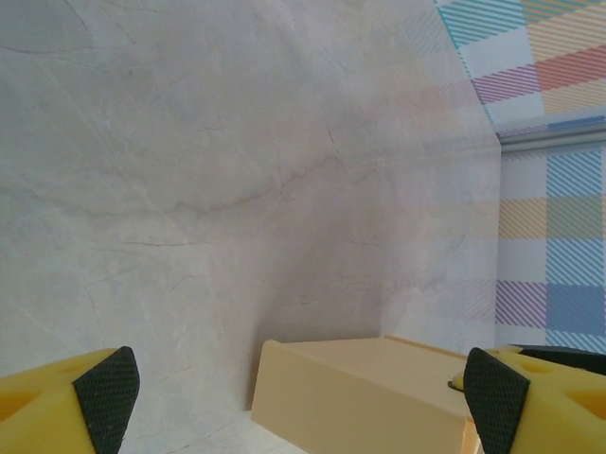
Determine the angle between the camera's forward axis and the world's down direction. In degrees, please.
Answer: 52
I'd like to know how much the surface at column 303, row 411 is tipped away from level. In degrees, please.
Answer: 88
